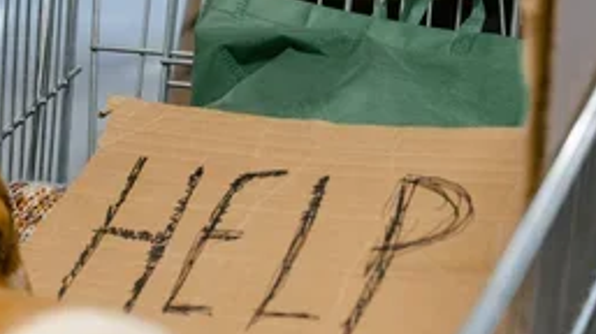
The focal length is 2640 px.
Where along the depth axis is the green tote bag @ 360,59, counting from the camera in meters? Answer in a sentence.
That's 2.85 m.
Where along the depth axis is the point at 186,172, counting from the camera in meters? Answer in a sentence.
That's 2.72 m.
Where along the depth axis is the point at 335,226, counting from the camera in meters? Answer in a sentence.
That's 2.58 m.
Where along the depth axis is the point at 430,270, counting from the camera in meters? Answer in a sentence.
That's 2.46 m.
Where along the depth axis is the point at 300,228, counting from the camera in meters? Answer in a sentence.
That's 2.59 m.
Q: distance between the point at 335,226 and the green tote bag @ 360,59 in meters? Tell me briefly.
Looks like 0.33 m.
